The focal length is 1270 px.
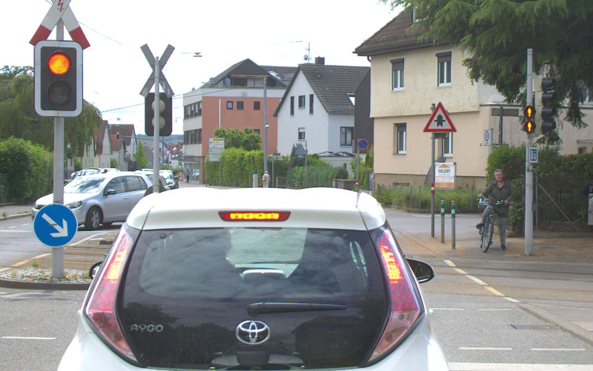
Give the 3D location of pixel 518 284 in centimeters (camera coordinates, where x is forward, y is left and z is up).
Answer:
(2004, -349, -155)

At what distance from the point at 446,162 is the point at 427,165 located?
4026 mm

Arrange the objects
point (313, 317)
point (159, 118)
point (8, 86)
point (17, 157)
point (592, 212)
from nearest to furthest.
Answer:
point (313, 317)
point (592, 212)
point (159, 118)
point (17, 157)
point (8, 86)

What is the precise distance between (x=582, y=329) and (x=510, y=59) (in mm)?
16154

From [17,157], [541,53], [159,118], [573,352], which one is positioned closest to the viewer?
[573,352]

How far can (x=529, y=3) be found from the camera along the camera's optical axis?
2515cm

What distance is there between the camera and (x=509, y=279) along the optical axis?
20737 millimetres

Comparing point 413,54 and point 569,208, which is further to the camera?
point 413,54

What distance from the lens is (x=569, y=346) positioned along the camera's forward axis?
12.3 metres

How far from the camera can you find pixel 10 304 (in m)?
15.0

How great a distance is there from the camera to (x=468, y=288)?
63.5 feet

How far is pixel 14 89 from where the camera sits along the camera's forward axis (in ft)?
246

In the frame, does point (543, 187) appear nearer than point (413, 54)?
Yes

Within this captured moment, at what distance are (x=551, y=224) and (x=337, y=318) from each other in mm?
24172

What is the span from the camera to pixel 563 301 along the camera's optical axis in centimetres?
1785

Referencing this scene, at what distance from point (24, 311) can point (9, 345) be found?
2630mm

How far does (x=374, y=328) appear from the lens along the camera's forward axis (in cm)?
507

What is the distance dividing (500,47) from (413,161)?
27.9 metres

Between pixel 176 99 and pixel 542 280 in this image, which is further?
pixel 176 99

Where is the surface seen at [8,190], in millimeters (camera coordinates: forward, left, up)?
(52686, 11876, -200)

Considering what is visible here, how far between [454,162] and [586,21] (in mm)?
22376

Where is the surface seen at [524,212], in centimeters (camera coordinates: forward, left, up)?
(2869, -515, -60)

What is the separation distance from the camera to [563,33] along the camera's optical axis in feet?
85.6
